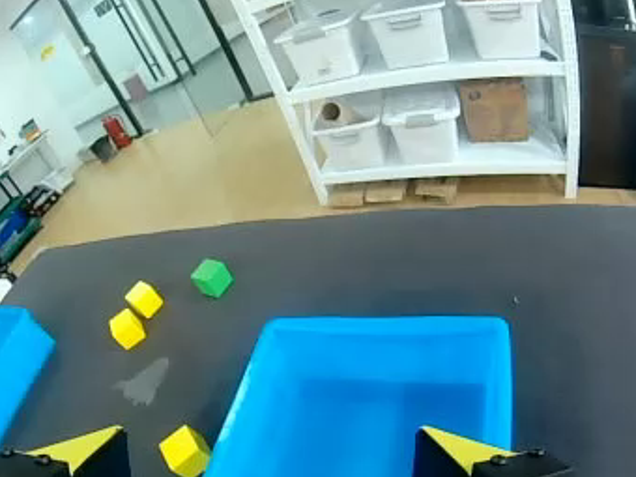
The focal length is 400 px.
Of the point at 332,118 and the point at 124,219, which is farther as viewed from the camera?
the point at 124,219

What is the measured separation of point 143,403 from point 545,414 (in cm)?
37.0

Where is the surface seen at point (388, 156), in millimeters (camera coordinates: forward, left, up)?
(1645, -298, 354)

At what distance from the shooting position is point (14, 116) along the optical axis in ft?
11.500

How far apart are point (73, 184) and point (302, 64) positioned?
12.851 ft

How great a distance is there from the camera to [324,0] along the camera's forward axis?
1623 millimetres

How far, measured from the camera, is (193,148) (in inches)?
125.06

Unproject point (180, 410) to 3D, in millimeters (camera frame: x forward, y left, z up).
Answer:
(333, 130, -161)

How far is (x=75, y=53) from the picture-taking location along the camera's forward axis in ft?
11.507

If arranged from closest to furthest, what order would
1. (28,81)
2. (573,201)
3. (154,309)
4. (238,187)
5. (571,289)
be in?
(571,289) → (154,309) → (573,201) → (238,187) → (28,81)

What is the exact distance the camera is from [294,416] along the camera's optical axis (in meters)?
0.289

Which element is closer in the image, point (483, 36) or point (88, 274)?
point (88, 274)

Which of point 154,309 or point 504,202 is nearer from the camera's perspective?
point 154,309

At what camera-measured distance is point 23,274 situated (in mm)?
749

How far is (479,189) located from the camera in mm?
1578

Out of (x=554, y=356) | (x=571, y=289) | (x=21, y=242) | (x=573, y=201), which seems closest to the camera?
(x=554, y=356)

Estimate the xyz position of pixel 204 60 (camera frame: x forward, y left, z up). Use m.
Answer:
(3.392, 1.023, 1.724)

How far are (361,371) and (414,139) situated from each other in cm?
134.3

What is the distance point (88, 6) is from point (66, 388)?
14.118 ft

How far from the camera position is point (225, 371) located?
35.4 centimetres

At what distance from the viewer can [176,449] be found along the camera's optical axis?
26.5cm

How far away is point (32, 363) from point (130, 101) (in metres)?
4.235

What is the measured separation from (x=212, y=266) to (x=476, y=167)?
4.292 feet
